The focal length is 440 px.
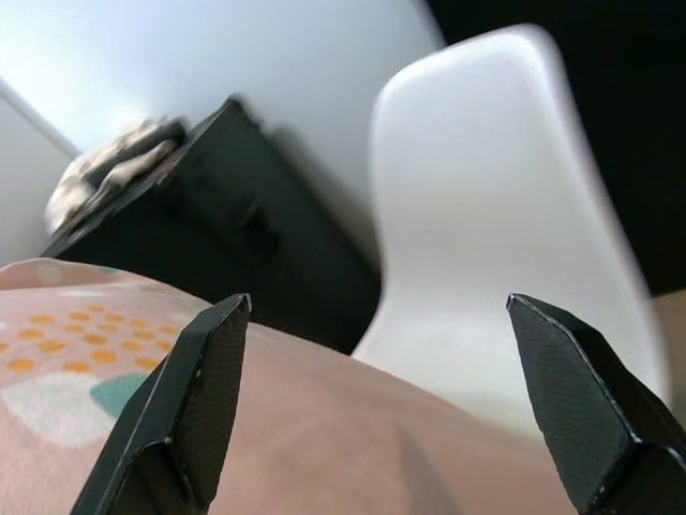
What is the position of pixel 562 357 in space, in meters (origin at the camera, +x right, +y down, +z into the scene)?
(0.043, 0.020, 0.084)

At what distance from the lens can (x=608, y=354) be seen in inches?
3.20

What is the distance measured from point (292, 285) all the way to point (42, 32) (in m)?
0.723

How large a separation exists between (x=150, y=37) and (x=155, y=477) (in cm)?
97.7

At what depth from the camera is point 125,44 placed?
2.842ft

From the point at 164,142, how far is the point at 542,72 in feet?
2.327

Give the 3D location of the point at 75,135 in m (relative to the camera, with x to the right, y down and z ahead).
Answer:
(-0.624, -0.276, 1.008)

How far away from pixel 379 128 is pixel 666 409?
56.3 centimetres

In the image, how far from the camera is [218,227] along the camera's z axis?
72.8 cm

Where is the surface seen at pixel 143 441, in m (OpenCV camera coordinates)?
(-0.031, 0.029, 0.066)

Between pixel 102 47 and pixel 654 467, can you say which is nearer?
pixel 654 467

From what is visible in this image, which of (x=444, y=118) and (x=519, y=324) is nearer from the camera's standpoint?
(x=519, y=324)

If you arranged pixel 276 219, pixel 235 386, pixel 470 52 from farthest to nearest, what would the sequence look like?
1. pixel 276 219
2. pixel 470 52
3. pixel 235 386

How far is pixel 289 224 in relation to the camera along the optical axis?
90.0 cm

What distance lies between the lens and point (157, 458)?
0.066m

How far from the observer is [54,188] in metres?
1.011

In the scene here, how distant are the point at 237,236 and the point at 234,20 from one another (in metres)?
0.417

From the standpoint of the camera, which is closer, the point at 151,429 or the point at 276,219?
the point at 151,429

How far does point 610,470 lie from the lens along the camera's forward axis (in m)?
0.072

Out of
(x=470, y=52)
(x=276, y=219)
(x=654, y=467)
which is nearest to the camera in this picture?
(x=654, y=467)

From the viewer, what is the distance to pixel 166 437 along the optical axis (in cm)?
6.7

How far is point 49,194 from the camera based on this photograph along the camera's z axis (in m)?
1.001
